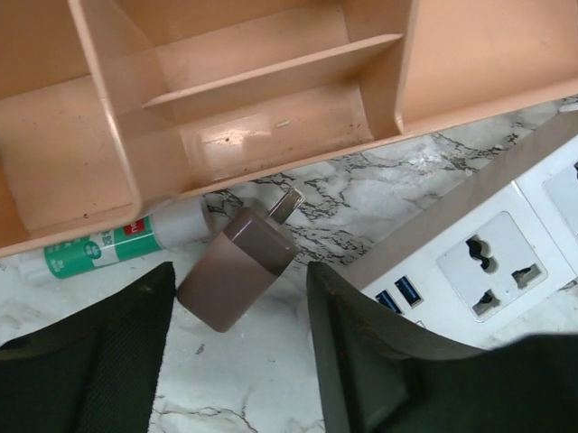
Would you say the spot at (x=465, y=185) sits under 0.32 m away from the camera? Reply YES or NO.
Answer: YES.
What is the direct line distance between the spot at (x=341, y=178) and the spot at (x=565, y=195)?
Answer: That's roughly 0.086 m.
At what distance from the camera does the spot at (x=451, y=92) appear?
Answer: It's 0.153 m away.
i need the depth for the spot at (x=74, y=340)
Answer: It's roughly 0.072 m from the lens.
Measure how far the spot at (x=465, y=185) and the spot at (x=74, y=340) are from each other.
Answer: ~0.165 m
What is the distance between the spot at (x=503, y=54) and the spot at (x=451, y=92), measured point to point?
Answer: 0.024 m
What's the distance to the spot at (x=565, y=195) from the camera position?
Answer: The depth is 0.157 m.
